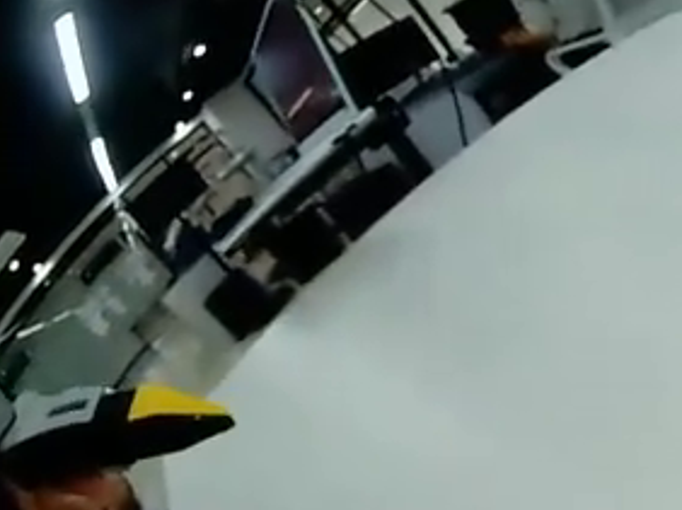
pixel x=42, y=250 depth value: 15.9 ft
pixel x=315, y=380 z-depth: 1.2 ft
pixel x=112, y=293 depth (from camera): 16.4 ft
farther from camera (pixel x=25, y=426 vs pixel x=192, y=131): pixel x=192, y=131
